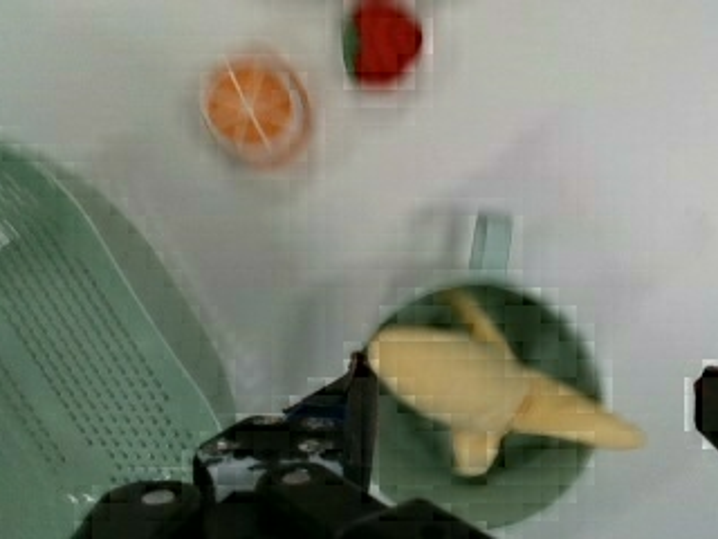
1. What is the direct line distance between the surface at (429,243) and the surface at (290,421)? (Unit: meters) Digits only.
0.266
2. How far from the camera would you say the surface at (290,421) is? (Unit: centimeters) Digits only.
12.7
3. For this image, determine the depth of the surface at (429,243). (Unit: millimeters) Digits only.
385
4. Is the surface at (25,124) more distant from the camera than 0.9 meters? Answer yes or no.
no
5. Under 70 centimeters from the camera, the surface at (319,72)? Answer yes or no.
yes
